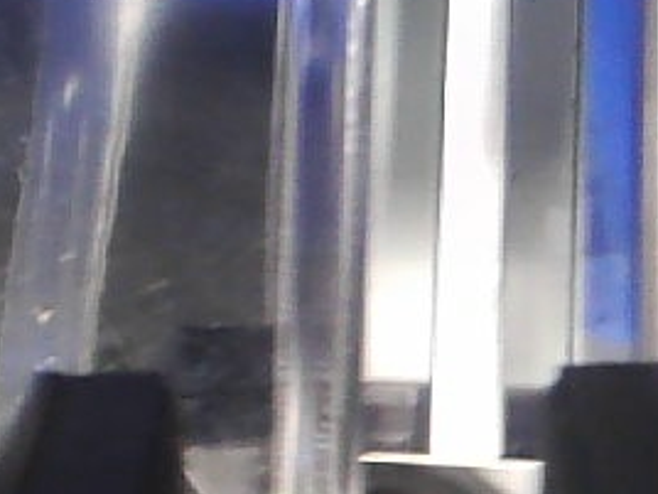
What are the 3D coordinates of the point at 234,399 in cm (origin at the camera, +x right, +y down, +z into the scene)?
(-1.2, 2.0, 16.3)

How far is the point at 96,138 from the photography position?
17.0 cm

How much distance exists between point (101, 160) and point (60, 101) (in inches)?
0.42

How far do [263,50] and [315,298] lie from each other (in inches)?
1.65

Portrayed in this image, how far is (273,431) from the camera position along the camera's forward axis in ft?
0.514

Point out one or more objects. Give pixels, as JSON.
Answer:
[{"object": "tray run bright steel rails", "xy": [462, 62]}]

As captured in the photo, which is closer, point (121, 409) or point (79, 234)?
point (121, 409)

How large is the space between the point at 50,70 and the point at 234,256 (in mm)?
38

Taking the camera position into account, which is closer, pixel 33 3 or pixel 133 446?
pixel 133 446

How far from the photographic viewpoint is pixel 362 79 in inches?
5.82

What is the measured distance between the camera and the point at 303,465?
5.75 inches

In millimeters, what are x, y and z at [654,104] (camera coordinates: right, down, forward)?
(40, -18, 149)

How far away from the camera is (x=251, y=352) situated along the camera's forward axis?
0.543 feet

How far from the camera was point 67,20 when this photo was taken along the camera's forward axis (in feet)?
0.565

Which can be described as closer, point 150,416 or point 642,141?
point 150,416

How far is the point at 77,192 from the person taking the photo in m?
0.170

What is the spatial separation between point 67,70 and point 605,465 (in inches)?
4.10

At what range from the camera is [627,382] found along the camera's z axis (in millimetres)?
106
